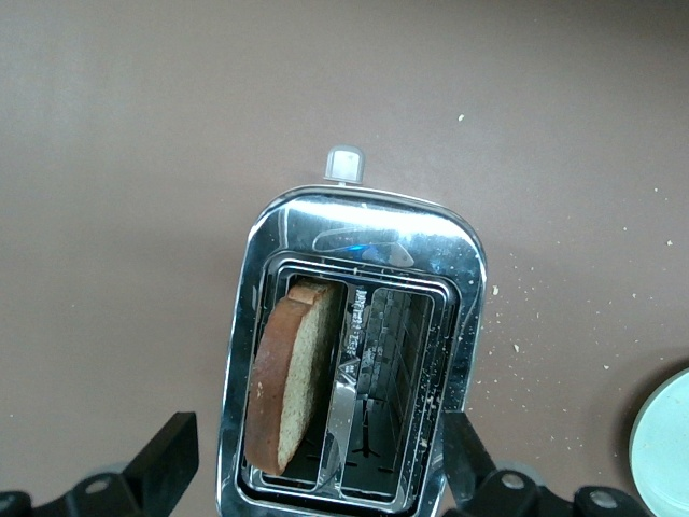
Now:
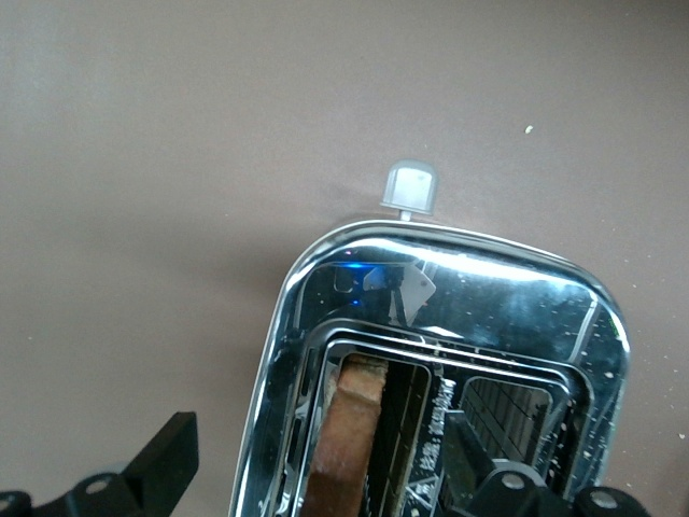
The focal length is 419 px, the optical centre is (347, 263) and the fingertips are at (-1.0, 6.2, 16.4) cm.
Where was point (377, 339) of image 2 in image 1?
[313, 265]
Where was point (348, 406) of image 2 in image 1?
[289, 304]
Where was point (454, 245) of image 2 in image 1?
[359, 197]
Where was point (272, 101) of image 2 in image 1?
[253, 107]
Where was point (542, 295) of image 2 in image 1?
[419, 229]
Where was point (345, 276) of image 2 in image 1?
[287, 221]
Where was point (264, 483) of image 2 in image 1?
[242, 365]
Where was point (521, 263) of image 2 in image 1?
[405, 208]
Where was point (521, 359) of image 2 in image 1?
[413, 275]
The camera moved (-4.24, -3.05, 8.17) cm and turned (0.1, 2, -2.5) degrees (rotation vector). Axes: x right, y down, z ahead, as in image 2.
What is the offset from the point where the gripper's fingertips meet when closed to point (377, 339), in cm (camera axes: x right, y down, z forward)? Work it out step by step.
Match in image 1: (313, 265)
Lens distortion: small
Without the rotation = (313, 265) rotated by (-0.1, -2, 2.5) degrees = (298, 264)
Disparity in x = 298 - 377 = -79 px
Pixels from centre = 298 - 347 = -49 px
Depth = (focal length · move right - pixels from centre · move ahead) / disparity = (419 · (-4.24) - (-49) · 8.17) / (-79) = (-1776.56 - (-400.33)) / (-79) = -1376.23 / (-79) = 17.4 cm
Right of the camera = (x - centre x) · depth / focal length = (377 - 347) · 17.4 / 419 = 1.2 cm
Down from the camera = (y - centre y) · depth / focal length = (339 - 263) · 17.4 / 419 = 3.2 cm
From the fingertips = (right, down, depth) - fingertips = (1.2, 3.2, 17.4) - (-1.0, 6.2, 16.4) = (2.2, -3.0, 1.0) cm
Between the fingers? no
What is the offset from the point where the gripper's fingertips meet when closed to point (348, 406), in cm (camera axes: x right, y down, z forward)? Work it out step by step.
Match in image 1: (289, 304)
Lens distortion: small
Without the rotation = (289, 304) rotated by (-0.1, -2, 2.5) degrees = (272, 302)
Disparity in y = 302 - 406 = -104 px
Pixels from centre = 302 - 263 = 39 px
Depth = (focal length · move down - pixels from centre · move ahead) / disparity = (419 · (-3.05) - 39 · 8.17) / (-104) = (-1277.95 - 318.63) / (-104) = -1596.58 / (-104) = 15.4 cm
Right of the camera = (x - centre x) · depth / focal length = (348 - 347) · 15.4 / 419 = 0.0 cm
Down from the camera = (y - centre y) · depth / focal length = (406 - 263) · 15.4 / 419 = 5.3 cm
From the fingertips = (right, down, depth) - fingertips = (0.0, 5.3, 15.4) - (-1.0, 6.2, 16.4) = (1.0, -0.9, -1.0) cm
Between the fingers? yes
